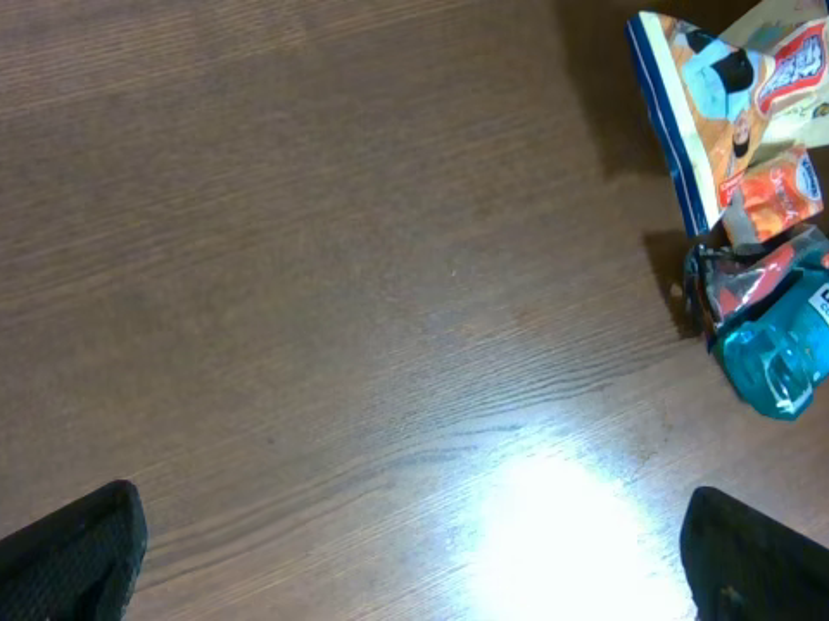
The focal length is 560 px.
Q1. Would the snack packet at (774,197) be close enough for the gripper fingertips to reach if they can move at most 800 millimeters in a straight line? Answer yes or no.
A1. yes

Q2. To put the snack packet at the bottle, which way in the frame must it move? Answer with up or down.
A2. down

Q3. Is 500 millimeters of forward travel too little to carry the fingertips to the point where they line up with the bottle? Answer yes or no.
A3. no

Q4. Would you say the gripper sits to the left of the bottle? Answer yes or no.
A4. yes

